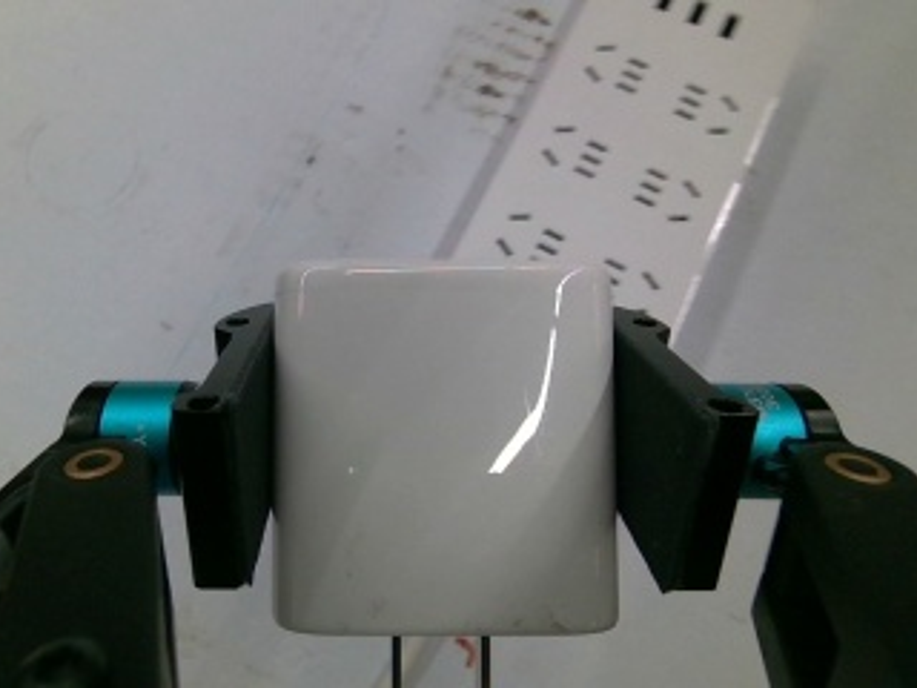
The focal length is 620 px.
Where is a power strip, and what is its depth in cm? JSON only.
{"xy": [643, 130], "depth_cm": 24.3}
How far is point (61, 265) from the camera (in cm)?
26.1
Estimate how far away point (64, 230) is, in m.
0.264
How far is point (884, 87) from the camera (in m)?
0.280
